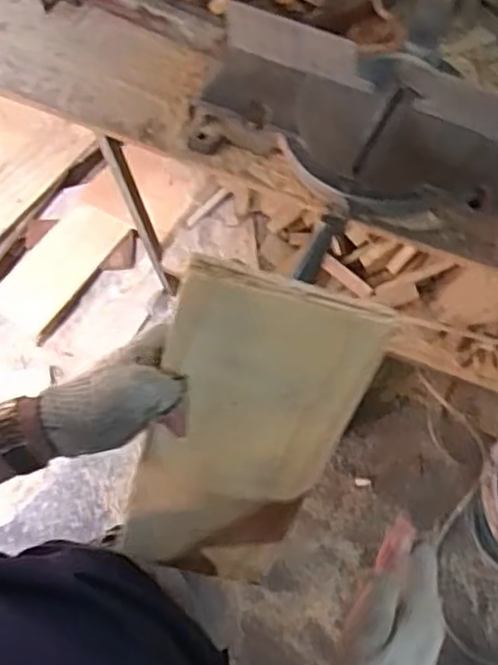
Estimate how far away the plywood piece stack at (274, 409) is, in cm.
52.4
